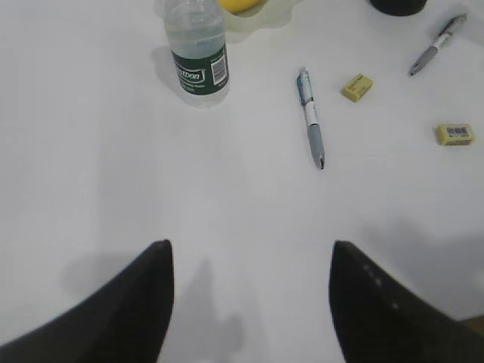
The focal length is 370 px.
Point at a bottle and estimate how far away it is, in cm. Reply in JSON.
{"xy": [193, 22], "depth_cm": 34.8}
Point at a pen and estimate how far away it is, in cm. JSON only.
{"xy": [305, 88], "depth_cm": 43.3}
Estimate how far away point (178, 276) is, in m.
0.330
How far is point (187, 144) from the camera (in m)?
0.406
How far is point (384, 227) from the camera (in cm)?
34.8
